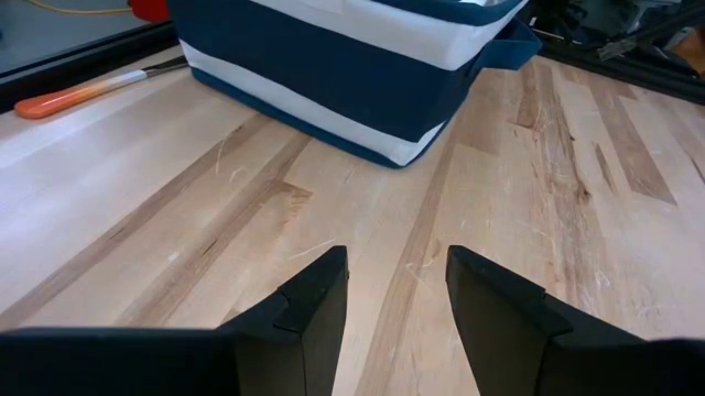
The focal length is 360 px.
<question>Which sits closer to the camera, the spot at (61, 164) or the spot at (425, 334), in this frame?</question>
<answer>spot at (425, 334)</answer>
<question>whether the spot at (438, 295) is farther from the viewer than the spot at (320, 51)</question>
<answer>Nope</answer>
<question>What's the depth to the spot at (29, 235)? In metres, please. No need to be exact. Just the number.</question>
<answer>0.19</answer>
